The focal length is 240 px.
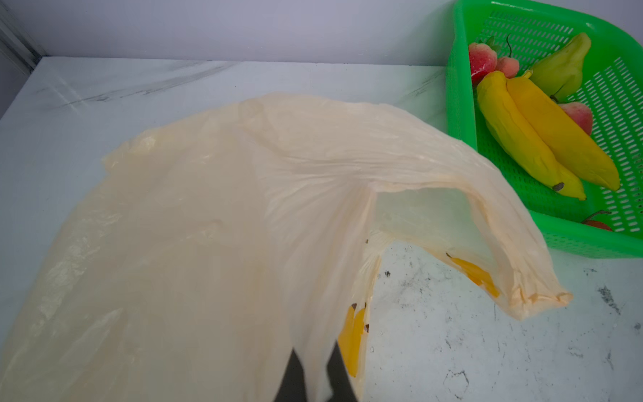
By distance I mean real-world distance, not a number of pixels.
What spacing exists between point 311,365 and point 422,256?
250mm

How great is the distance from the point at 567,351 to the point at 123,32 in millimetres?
706

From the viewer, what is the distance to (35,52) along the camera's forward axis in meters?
0.38

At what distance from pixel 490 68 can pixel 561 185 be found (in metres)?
0.20

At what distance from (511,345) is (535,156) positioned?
0.662 ft

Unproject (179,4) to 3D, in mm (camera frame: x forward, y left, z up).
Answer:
(349, 211, 274)

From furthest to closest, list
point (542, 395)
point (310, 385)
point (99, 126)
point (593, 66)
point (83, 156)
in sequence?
point (593, 66)
point (99, 126)
point (83, 156)
point (542, 395)
point (310, 385)

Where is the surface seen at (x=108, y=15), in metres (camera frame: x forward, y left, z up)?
(0.354, 0.323, 0.263)

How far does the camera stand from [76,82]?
0.36 metres

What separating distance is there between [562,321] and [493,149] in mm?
212

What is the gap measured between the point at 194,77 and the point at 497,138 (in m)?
0.46

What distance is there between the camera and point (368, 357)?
9.50 inches

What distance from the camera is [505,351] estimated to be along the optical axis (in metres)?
0.25

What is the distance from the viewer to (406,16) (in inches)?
15.25

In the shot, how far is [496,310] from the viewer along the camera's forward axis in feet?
0.89

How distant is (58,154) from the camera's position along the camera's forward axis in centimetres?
30.4

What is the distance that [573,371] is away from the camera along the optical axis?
25.2cm

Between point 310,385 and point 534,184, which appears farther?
point 534,184

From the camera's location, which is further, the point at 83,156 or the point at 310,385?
the point at 83,156

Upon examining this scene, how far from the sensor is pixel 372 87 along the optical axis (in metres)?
0.41

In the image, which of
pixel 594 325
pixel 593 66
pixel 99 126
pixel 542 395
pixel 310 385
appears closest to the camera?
pixel 310 385

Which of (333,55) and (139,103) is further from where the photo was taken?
(333,55)

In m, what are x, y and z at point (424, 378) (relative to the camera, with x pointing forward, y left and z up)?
(0.239, -0.098, -0.158)
